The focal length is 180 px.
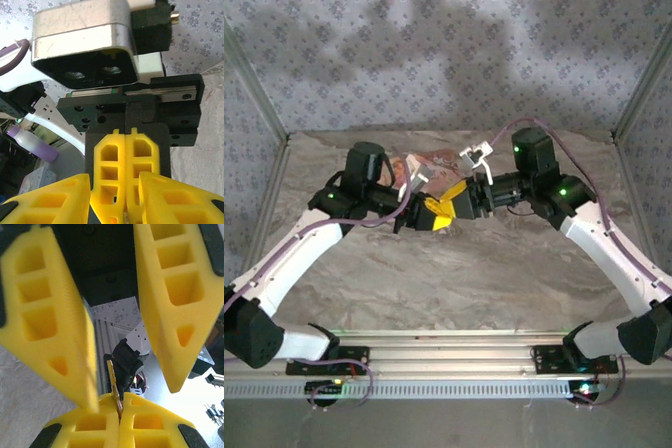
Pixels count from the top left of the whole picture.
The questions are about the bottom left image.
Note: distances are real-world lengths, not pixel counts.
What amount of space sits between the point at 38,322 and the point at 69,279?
0.91 inches

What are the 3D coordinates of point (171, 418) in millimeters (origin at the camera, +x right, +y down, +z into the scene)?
(22, 30, 66)

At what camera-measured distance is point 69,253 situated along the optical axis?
0.10 metres

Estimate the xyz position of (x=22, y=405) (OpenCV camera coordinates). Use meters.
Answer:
(-0.194, 0.152, 0.402)

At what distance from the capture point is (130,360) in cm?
47.2

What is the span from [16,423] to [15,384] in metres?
0.09

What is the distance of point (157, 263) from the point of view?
58mm

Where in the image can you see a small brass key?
[113,381]

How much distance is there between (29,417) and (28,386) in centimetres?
7.7

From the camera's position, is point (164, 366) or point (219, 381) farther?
point (219, 381)

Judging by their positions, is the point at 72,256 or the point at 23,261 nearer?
the point at 23,261

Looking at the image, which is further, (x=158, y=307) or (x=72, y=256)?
(x=72, y=256)

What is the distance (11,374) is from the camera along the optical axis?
0.45 meters

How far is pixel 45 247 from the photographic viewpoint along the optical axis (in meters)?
0.06

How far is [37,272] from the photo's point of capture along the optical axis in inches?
2.42

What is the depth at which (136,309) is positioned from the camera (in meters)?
0.80

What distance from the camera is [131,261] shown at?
0.10 metres
